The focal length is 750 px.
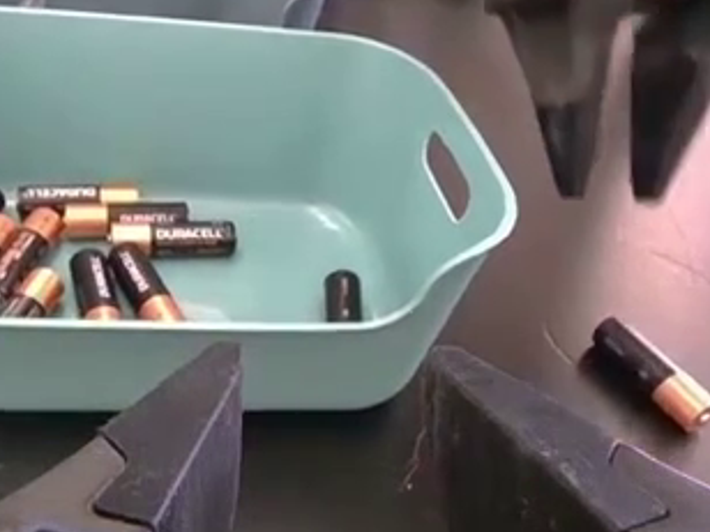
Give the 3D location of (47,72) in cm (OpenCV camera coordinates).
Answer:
(-12.8, -8.0, 29.6)

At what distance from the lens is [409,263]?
306 millimetres

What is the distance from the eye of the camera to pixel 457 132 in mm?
278

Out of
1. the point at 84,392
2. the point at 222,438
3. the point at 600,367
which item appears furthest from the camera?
the point at 600,367

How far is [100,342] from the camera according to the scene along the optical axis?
0.721ft

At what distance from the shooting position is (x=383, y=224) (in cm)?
32.7

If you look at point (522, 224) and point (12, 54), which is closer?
point (12, 54)

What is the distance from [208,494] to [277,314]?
0.746 feet

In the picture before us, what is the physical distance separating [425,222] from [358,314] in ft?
0.148

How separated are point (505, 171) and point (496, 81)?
0.391 ft

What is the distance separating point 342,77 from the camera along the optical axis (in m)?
0.319

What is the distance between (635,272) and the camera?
14.10 inches

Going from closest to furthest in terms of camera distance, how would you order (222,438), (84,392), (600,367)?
(222,438), (84,392), (600,367)

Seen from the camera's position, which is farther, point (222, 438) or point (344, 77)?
point (344, 77)

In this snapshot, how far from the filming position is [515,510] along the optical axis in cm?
7.9

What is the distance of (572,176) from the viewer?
27.4 cm

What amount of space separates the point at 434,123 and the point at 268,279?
0.094 meters

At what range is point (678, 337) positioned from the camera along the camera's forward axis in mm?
328

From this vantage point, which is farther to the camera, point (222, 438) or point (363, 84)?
point (363, 84)

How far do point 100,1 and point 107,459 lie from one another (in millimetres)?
480

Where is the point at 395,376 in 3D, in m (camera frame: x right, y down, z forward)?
(0.013, 0.037, 0.257)

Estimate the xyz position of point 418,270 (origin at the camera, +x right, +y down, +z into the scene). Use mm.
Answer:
(24, 2, 296)

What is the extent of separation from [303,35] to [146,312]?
12.9 centimetres
